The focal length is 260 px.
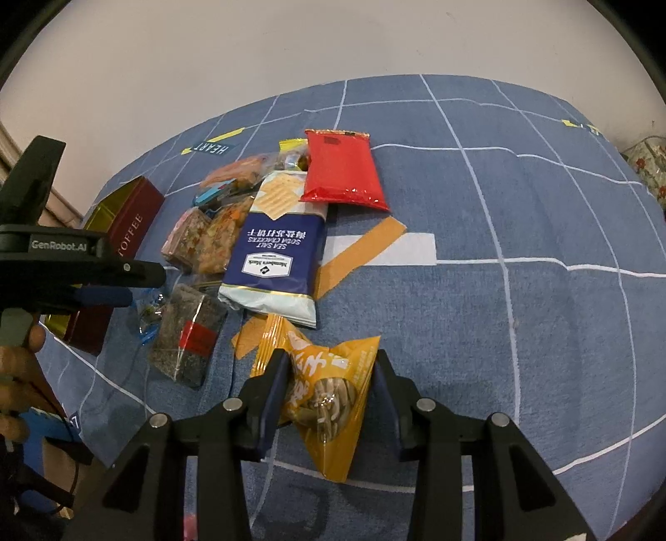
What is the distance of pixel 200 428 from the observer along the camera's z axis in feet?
0.219

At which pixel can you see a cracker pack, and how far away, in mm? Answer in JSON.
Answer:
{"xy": [279, 254], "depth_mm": 153}

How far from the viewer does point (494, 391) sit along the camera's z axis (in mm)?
103

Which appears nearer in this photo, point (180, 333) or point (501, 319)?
point (501, 319)

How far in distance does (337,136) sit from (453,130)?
0.123m

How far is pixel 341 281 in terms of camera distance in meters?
0.158

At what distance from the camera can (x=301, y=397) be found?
0.102m

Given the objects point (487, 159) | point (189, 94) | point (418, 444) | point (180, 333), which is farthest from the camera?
point (189, 94)

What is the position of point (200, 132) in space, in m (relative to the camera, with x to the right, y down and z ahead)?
(-0.253, -0.307, 0.391)

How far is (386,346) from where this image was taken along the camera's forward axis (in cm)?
13.2

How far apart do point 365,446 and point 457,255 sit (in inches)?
4.80

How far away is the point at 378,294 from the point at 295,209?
3.22 inches

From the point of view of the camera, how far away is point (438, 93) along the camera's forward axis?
0.253m

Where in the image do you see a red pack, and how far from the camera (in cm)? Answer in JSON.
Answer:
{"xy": [341, 171], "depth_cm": 17.9}

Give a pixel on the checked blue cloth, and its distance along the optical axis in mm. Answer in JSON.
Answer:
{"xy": [520, 208], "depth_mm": 146}

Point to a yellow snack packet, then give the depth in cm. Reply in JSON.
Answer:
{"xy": [329, 400], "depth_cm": 9.7}

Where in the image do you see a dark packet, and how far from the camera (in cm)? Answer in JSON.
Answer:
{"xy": [187, 337], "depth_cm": 13.8}

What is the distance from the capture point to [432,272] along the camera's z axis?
0.144m

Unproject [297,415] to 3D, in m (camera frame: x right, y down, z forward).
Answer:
(-0.013, 0.055, 0.100)

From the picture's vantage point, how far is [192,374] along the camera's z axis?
0.140 meters

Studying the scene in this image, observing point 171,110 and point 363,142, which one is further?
point 171,110

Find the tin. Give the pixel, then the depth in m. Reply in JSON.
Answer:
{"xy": [133, 225], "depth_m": 0.245}

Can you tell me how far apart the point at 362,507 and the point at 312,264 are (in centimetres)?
14.1
